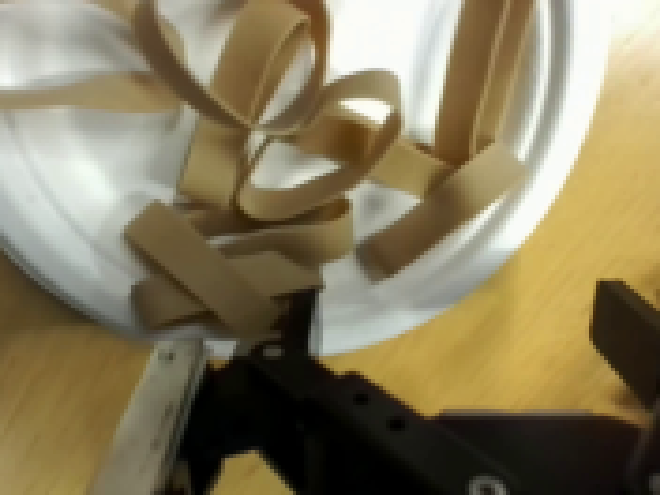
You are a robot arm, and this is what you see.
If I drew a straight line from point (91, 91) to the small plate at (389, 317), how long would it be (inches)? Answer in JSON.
{"answer_in": 4.5}

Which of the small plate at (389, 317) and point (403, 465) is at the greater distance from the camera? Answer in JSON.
{"answer": "small plate at (389, 317)"}

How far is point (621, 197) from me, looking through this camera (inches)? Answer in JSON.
{"answer_in": 7.0}

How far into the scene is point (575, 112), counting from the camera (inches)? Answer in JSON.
{"answer_in": 6.0}

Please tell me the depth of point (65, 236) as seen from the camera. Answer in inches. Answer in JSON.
{"answer_in": 5.9}

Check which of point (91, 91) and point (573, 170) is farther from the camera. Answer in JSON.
{"answer": "point (573, 170)"}

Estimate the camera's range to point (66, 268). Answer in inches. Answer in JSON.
{"answer_in": 6.0}

